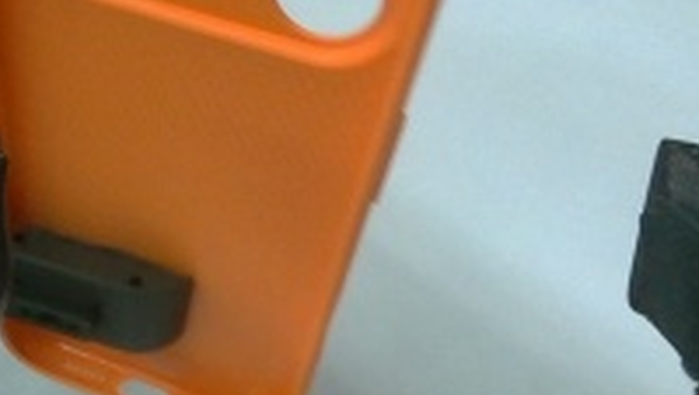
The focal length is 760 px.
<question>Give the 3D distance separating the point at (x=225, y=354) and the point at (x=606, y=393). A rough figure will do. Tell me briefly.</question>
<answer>0.15 m</answer>
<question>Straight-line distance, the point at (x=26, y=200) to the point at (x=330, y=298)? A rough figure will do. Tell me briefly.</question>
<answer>Looks like 0.07 m.</answer>
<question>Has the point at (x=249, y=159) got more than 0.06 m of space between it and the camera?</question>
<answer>yes</answer>
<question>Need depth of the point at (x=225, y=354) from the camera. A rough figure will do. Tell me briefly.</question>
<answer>Roughly 0.17 m.</answer>
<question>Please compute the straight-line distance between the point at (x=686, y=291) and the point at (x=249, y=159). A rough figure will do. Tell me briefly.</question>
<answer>approx 0.07 m</answer>
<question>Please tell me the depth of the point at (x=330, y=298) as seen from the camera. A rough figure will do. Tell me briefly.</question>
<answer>0.15 m or so.</answer>
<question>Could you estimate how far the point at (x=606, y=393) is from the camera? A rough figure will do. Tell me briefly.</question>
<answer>That's 0.27 m.</answer>
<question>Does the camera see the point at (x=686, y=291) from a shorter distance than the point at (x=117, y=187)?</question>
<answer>yes</answer>
